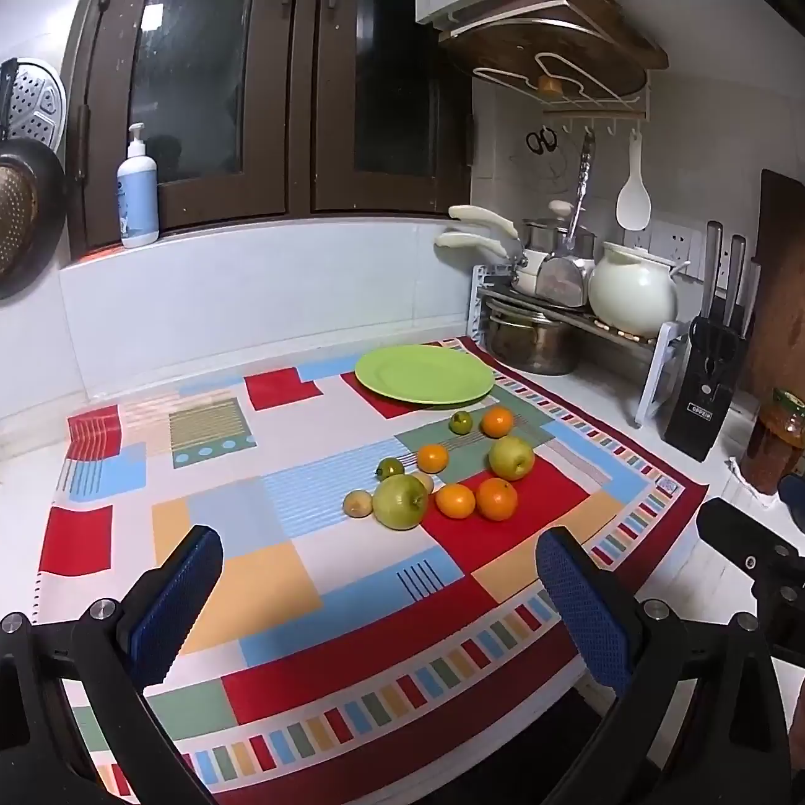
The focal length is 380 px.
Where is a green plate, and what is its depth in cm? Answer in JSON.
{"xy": [412, 373], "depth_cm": 63.0}
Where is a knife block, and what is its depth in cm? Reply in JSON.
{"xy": [694, 426], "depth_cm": 41.8}
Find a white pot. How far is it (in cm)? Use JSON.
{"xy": [632, 289], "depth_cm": 43.7}
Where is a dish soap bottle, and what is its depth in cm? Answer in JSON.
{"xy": [137, 174], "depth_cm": 35.7}
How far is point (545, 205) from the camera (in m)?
0.64
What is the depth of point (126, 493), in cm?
35.8
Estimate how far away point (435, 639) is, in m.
0.24
